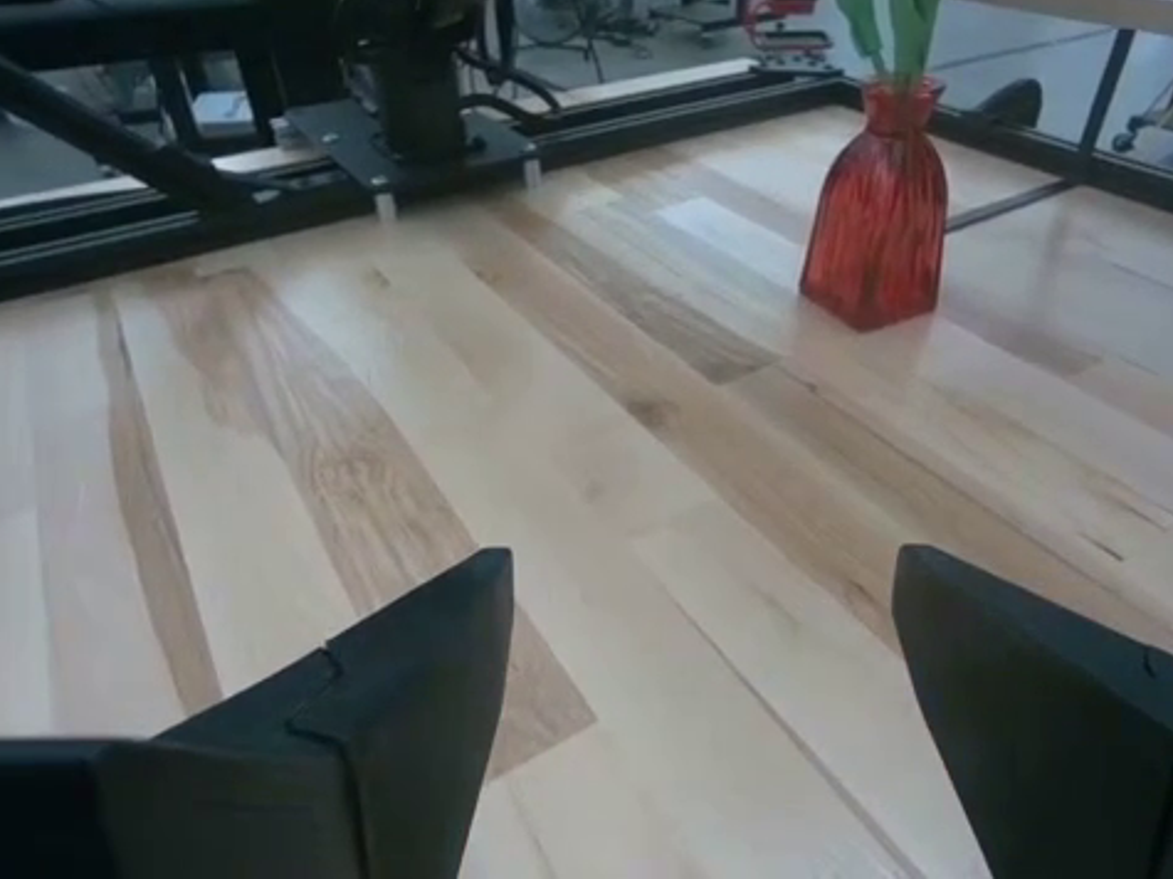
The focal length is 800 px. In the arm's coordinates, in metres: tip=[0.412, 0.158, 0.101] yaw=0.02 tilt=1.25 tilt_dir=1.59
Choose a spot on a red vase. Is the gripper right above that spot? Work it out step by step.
Red vase: pixel (877, 230)
Spot straight below the gripper: below the picture
Gap right in the picture ≈ 0.106 m
Gap up in the picture ≈ 0.282 m
Picture right, in the arm's axes = (cos(yaw), sin(yaw)) = (cos(0.02), sin(0.02)) = (1.000, 0.020)
Picture up, in the arm's axes = (-sin(yaw), cos(yaw)) = (-0.020, 1.000)
Move = gap right × picture right + gap up × picture up = 0.106 × (1.000, 0.020) + 0.282 × (-0.020, 1.000) = (0.100, 0.284) m
Goal = tip + move = (0.412, 0.158) + (0.100, 0.284) = (0.512, 0.442) m
Length of the move = √(0.100² + 0.284²) = 0.301 m
Lined up (within 0.02 m)? 0.301 ≥ 0.02, so no
